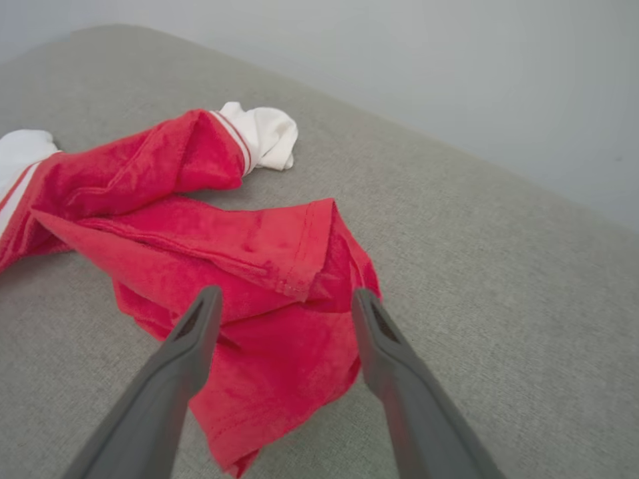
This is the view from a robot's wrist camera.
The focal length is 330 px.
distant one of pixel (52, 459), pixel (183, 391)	pixel (52, 459)
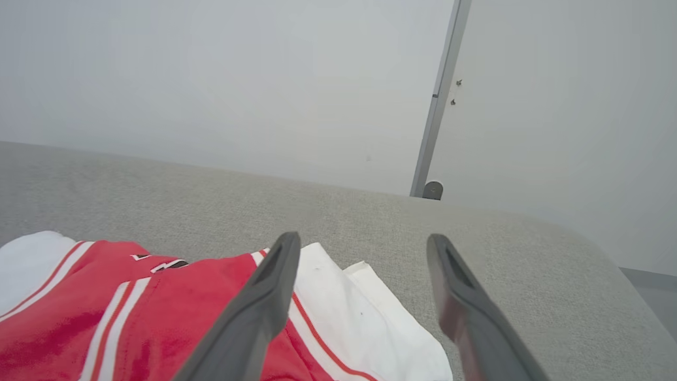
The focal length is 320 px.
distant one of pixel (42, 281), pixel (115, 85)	pixel (115, 85)
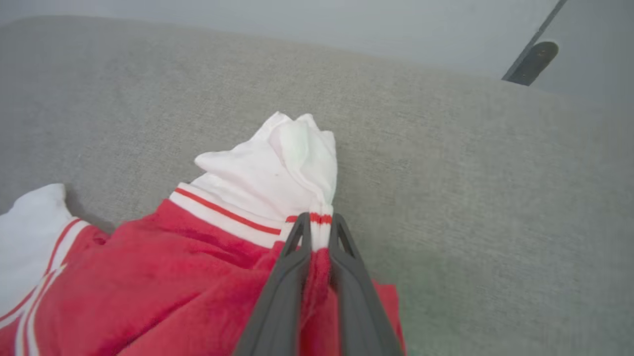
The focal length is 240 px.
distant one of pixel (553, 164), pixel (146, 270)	pixel (553, 164)
